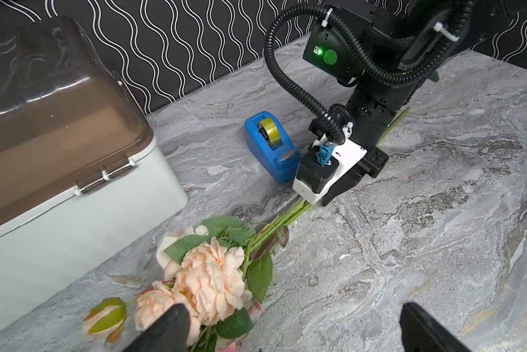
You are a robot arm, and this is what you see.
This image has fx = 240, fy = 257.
If fog creeps into the image from the bottom edge, which of the peach flower near <209, 280> or the blue tape dispenser is swallowed first?
the peach flower
Is it true that the blue tape dispenser is closer to the camera than the peach flower near <209, 280>?
no
Considering only the peach flower near <209, 280> and the blue tape dispenser, is the blue tape dispenser in the background or the foreground?
the background
If you crop this photo from the bottom edge upward, is the peach flower near <209, 280> the last of the two to be cut away, compared with the blue tape dispenser?
no
